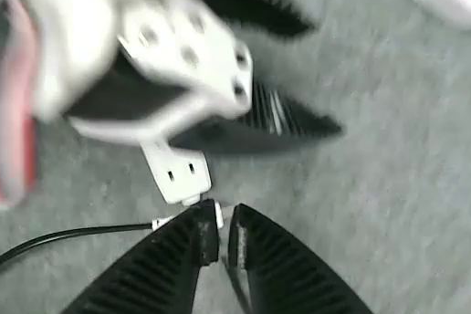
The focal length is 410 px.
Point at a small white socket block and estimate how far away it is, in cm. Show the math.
Pixel: (176, 172)
Opposite edges: (154, 179), (204, 158)
Apparent size = √((204 − 154)² + (179 − 158)²) = 54 px
Real size ≈ 3.2 cm
Depth = focal length × real size / apparent size = 410 × 3.2 / 54 = 24.3 cm
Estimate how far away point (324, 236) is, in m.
0.288
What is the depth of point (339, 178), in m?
0.285
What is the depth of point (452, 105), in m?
0.301
